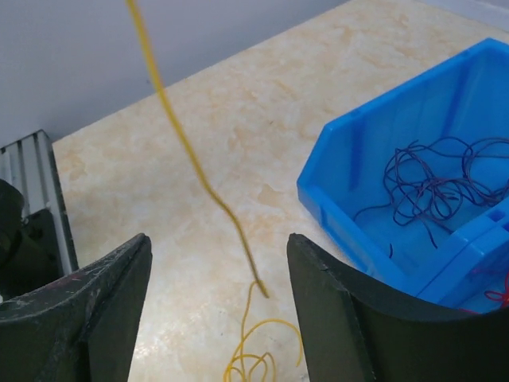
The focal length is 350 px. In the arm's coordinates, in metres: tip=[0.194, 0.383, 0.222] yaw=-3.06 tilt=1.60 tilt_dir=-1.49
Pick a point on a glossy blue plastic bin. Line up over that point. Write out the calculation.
Glossy blue plastic bin: pixel (479, 97)
Spot straight below the gripper: (269, 372)
Error right in the image ≈ 0.253 m
Error up in the image ≈ 0.240 m
Image right, in the arm's axes = (cos(yaw), sin(yaw)) = (cos(-3.06), sin(-3.06)) = (-0.997, -0.082)
Image up, in the arm's axes = (-sin(yaw), cos(yaw)) = (0.082, -0.997)
Move = error right × image right + error up × image up = 0.253 × (-0.997, -0.082) + 0.240 × (0.082, -0.997) = (-0.233, -0.260) m
Target = tip + move = (0.194, 0.383) + (-0.233, -0.260) = (-0.039, 0.123) m
Length of the move = √((-0.233)² + (-0.260)²) = 0.349 m
Already lined up (within 0.02 m)? 0.349 ≥ 0.02, so no
